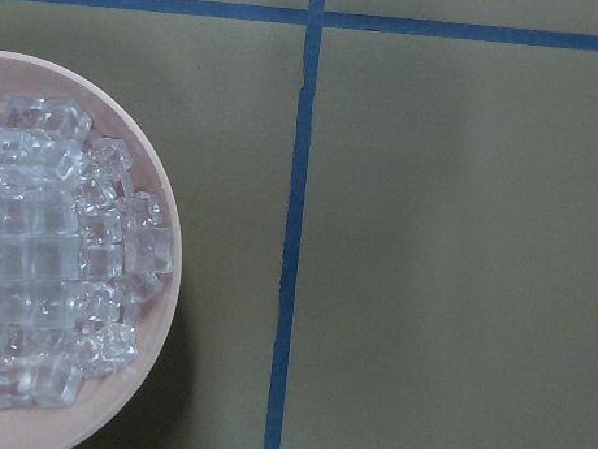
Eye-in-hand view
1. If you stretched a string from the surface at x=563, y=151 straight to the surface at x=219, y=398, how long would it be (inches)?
About 10.5 inches.
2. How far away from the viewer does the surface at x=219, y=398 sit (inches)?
Roughly 14.9 inches.
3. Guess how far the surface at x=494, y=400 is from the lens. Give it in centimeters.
38.3 centimeters from the camera.
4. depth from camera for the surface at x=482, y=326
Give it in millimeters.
Maybe 383 millimeters.
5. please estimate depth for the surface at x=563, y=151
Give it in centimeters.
Close to 38.6 centimeters.
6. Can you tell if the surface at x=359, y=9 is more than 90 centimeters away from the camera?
nope
